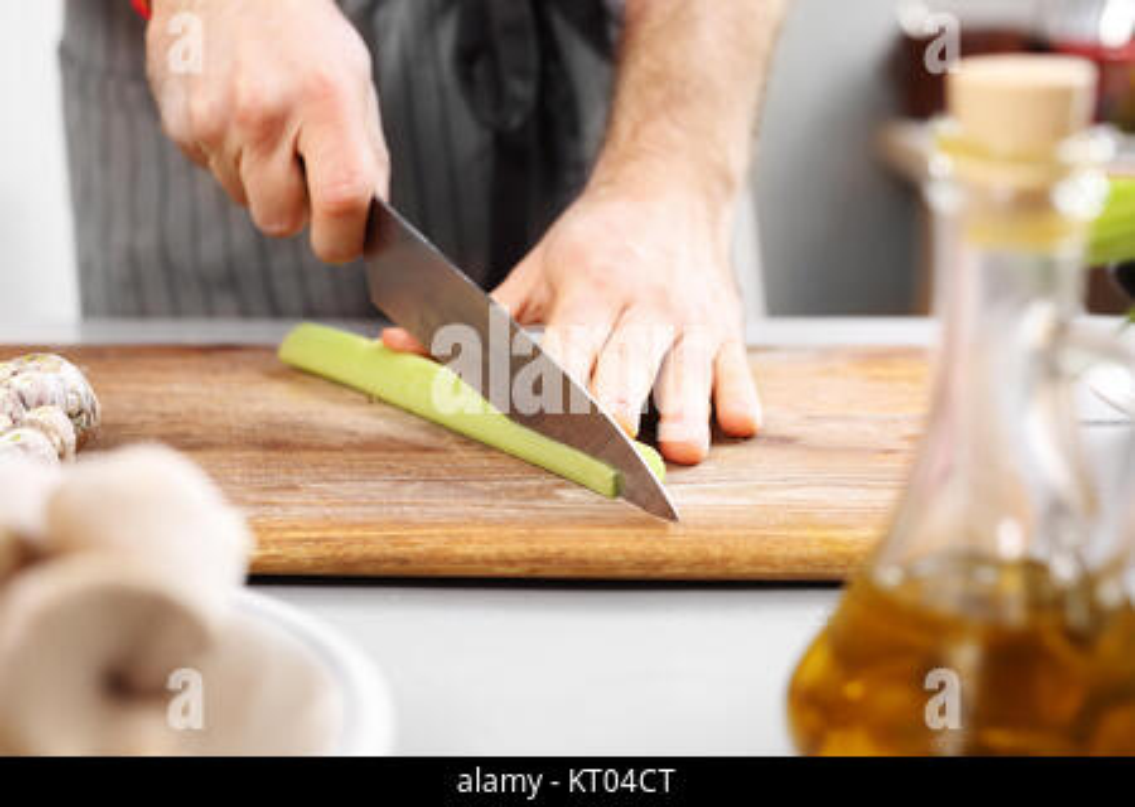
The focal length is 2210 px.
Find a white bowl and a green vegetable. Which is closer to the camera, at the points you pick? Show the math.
White bowl: at (341, 672), depth ≈ 61.1 cm
Green vegetable: at (442, 399), depth ≈ 98.4 cm
Comparison: 61.1 < 98.4
Answer: white bowl
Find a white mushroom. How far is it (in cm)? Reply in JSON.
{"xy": [152, 520], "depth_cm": 56.4}
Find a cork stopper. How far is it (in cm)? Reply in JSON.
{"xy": [1022, 102], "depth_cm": 56.9}
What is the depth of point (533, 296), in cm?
113.4
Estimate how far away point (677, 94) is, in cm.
130.1
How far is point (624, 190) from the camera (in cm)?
120.3
